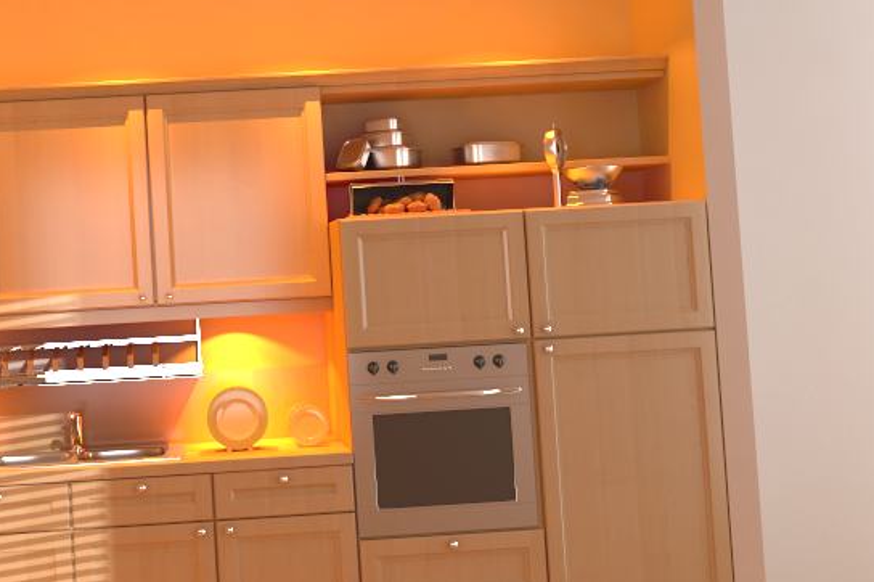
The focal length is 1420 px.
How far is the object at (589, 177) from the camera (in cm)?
475.1
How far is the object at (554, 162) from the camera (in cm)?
481.7
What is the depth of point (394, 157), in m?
5.003
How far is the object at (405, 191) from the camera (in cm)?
478.3
